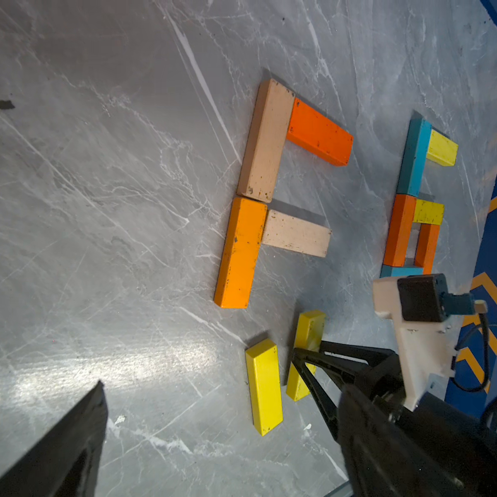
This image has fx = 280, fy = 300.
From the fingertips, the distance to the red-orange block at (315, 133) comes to 9.2 in.
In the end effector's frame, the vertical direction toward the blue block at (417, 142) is up.
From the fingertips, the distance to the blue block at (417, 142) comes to 15.7 in.
